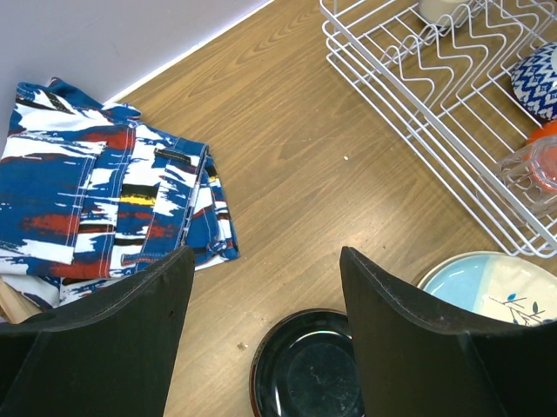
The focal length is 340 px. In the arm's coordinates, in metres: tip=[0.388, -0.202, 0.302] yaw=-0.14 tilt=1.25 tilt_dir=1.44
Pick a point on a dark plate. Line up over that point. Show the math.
Dark plate: at (305, 375)
Going straight down, the gripper lands at: (283, 312)
Gap right in the picture ≈ 0.023 m
Gap up in the picture ≈ -0.068 m
Picture right, in the arm's axes = (cos(yaw), sin(yaw)) = (cos(-0.14), sin(-0.14)) = (0.990, -0.140)
Picture up, in the arm's axes = (-sin(yaw), cos(yaw)) = (0.140, 0.990)
Move = gap right * picture right + gap up * picture up = 0.023 * (0.990, -0.140) + (-0.068) * (0.140, 0.990) = (0.013, -0.071) m
Goal = tip + move = (0.388, -0.202) + (0.013, -0.071) = (0.401, -0.273) m
Length of the move = sqrt(0.013^2 + (-0.071)^2) = 0.072 m
Lined up already (within 0.02 m)? 0.072 >= 0.02, so no
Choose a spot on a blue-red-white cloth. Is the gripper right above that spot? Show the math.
Blue-red-white cloth: at (105, 191)
Going straight down, the gripper lands at: (283, 312)
Gap right in the picture ≈ -0.213 m
Gap up in the picture ≈ 0.136 m
Picture right, in the arm's axes = (cos(yaw), sin(yaw)) = (cos(-0.14), sin(-0.14)) = (0.990, -0.140)
Picture up, in the arm's axes = (-sin(yaw), cos(yaw)) = (0.140, 0.990)
Move = gap right * picture right + gap up * picture up = -0.213 * (0.990, -0.140) + 0.136 * (0.140, 0.990) = (-0.192, 0.164) m
Goal = tip + move = (0.388, -0.202) + (-0.192, 0.164) = (0.196, -0.038) m
Length of the move = sqrt((-0.192)^2 + 0.164^2) = 0.253 m
Lined up (within 0.02 m)? 0.253 >= 0.02, so no
